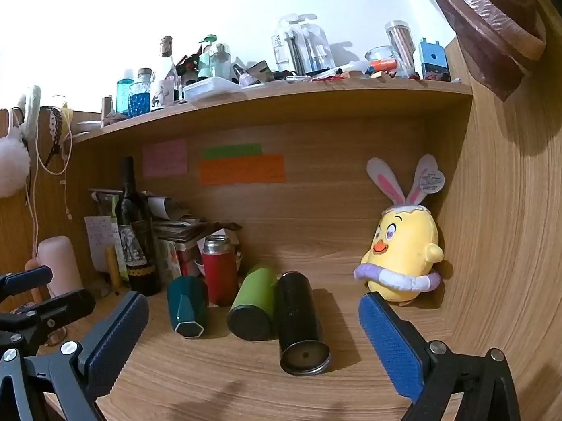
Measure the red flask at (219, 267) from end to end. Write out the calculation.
True size ≈ 13.8 cm
Endpoints: (215, 234), (224, 306)
Size in pixels = sqrt((224 - 215)^2 + (306 - 234)^2) = 73 px
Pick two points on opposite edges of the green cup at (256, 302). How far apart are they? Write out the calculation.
True size ≈ 6.0 cm
Endpoints: (234, 301), (273, 304)
Size in pixels = sqrt((273 - 234)^2 + (304 - 301)^2) = 39 px
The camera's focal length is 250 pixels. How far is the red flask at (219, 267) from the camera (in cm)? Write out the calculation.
Distance = focal length * true size / size in pixels = 250 * 13.8 / 73 = 47.3 cm
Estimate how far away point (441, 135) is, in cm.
33.4
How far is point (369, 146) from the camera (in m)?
0.463
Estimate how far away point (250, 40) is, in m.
0.490
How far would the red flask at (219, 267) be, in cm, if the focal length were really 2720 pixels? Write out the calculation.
Distance = focal length * true size / size in pixels = 2720 * 13.8 / 73 = 514.2 cm
